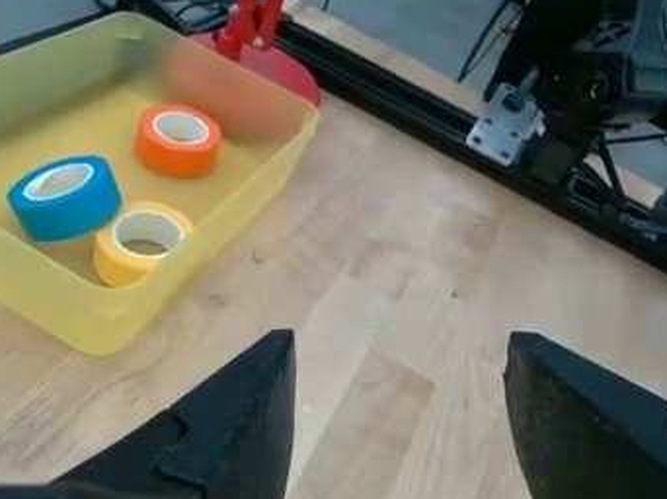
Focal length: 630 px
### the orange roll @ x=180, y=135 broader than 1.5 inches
yes

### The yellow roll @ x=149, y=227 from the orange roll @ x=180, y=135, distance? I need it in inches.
4.6 inches

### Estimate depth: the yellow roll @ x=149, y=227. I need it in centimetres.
40.3 centimetres

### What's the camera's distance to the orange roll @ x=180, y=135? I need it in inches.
19.4 inches

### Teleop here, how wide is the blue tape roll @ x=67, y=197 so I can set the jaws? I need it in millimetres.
58 millimetres

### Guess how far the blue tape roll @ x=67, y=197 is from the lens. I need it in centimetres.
36.5 centimetres

